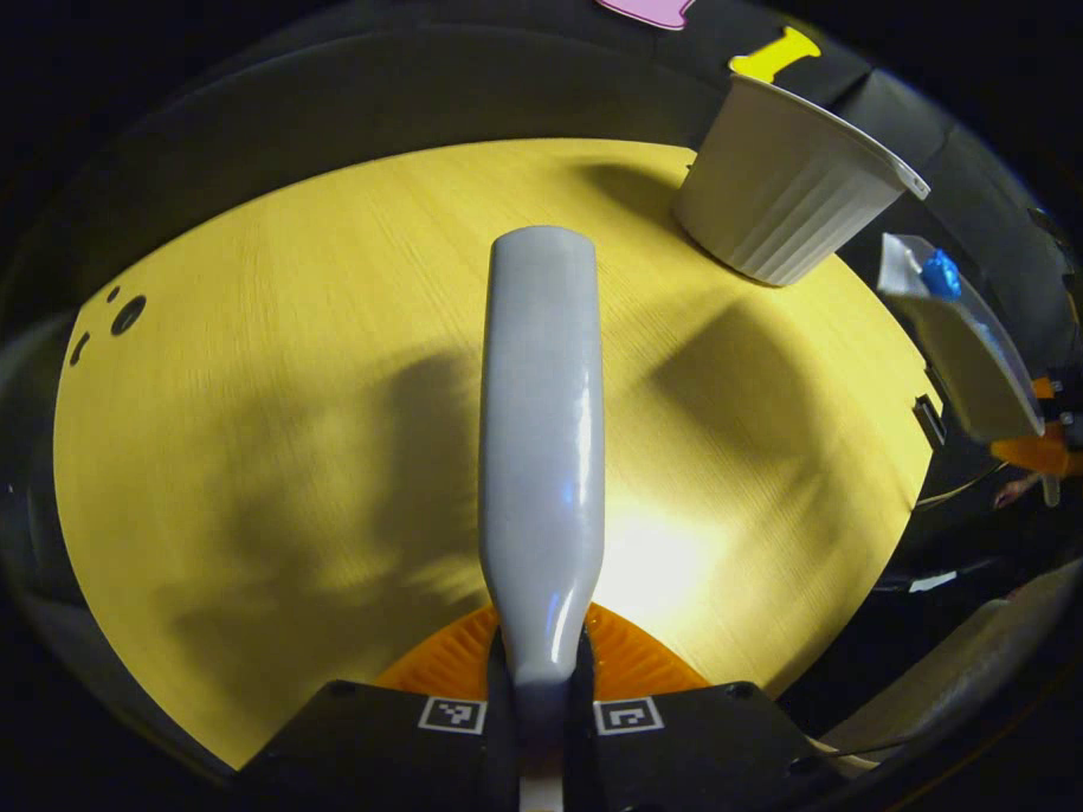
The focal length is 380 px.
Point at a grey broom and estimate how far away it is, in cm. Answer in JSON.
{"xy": [541, 437], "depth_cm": 9.2}
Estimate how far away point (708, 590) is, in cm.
16.0
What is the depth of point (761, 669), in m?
0.149
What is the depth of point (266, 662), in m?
0.114
